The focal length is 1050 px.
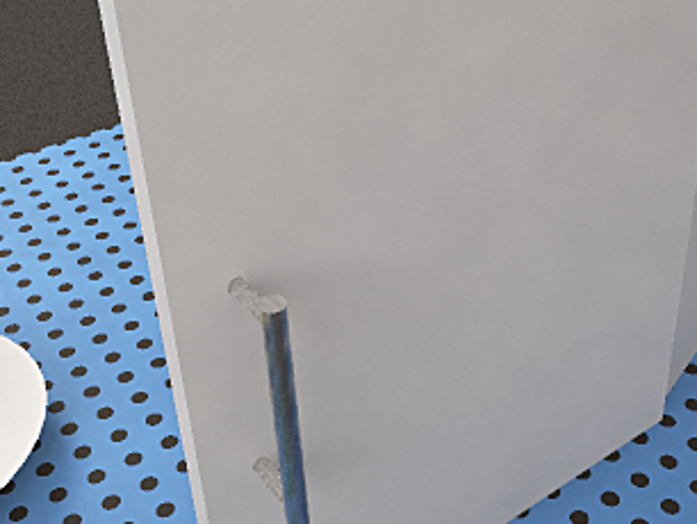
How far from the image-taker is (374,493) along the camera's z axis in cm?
55.1

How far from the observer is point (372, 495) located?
1.808 feet

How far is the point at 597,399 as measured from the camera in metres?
0.643

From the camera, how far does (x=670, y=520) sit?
2.116 ft

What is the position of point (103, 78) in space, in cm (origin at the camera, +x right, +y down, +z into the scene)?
(-64.3, -48.2, 275.8)

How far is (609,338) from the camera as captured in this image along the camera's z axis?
2.023ft

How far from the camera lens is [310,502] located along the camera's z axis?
1.718 ft

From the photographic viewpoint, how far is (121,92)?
0.363m

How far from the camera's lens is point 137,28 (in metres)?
0.345

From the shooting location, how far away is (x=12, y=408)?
73.4cm
